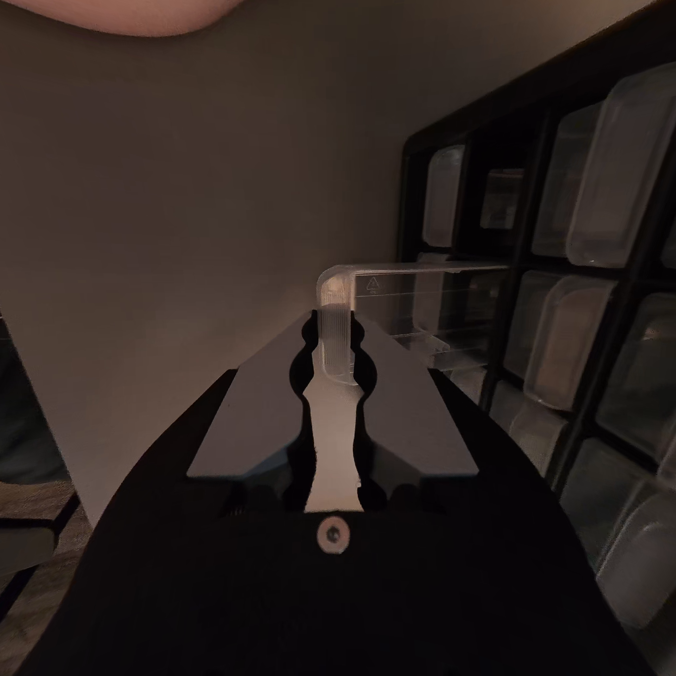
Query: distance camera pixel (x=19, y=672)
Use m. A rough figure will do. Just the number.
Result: 0.04
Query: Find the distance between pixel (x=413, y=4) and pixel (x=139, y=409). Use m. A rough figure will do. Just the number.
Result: 0.33
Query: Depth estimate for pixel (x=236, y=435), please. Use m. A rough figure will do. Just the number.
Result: 0.07
